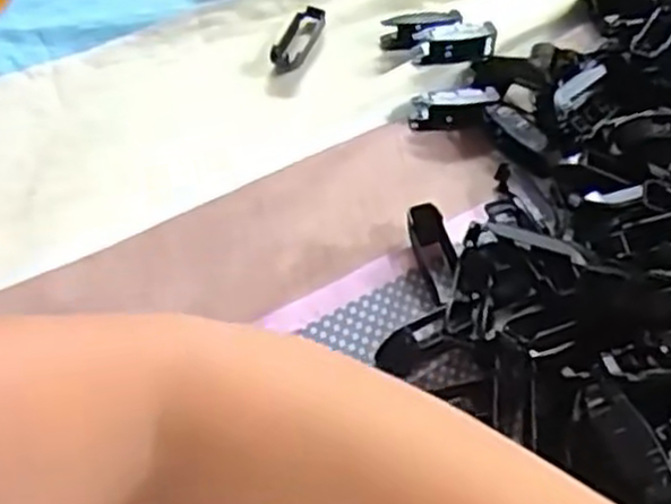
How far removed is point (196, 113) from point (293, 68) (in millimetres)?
62

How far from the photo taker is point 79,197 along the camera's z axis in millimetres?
456

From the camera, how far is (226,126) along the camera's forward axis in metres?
0.49

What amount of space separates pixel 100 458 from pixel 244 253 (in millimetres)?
169

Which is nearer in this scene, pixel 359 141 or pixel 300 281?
pixel 300 281

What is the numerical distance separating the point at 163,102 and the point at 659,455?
1.040 feet

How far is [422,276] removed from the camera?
0.41 meters

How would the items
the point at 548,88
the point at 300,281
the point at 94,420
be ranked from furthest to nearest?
the point at 548,88 → the point at 300,281 → the point at 94,420

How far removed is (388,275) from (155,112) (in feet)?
0.56

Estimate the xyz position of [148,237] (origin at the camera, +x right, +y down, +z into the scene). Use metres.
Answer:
(-0.086, -0.008, 0.421)

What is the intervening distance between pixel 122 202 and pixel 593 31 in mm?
303

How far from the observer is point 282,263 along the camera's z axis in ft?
1.34

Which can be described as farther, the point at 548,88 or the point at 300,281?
the point at 548,88

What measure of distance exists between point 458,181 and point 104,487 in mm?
257

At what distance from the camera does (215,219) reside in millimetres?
425

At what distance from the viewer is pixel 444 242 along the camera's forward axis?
0.42 m

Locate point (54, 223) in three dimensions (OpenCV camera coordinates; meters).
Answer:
(-0.137, -0.015, 0.449)

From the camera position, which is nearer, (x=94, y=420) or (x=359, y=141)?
(x=94, y=420)

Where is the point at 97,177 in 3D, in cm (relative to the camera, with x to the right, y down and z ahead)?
(-12.1, -3.9, 46.2)

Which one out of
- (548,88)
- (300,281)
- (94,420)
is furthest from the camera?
(548,88)

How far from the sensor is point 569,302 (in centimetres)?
36.8

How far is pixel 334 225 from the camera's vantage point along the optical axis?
42.1 cm

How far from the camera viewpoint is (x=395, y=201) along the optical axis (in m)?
0.44
